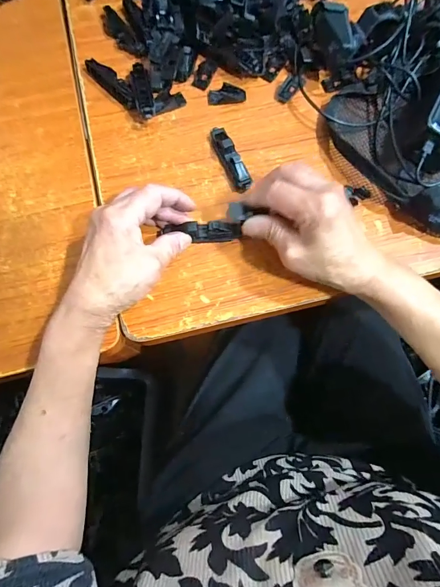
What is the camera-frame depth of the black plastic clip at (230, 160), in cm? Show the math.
Opposite edges: (213, 128), (245, 190)
Actual size parallel to the image plane ~ 7.4 cm
Size in the image = sqrt((245 - 213)**2 + (190 - 128)**2) = 70 px
Focal length ~ 360 px
Depth = focal length * actual size / size in the image = 360 * 7.4 / 70 = 38.1 cm
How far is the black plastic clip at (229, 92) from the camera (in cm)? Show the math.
Opposite edges: (207, 96), (246, 93)
Actual size parallel to the image plane ~ 4.4 cm
Size in the image = sqrt((246 - 207)**2 + (96 - 93)**2) = 39 px
Depth = focal length * actual size / size in the image = 360 * 4.4 / 39 = 40.6 cm
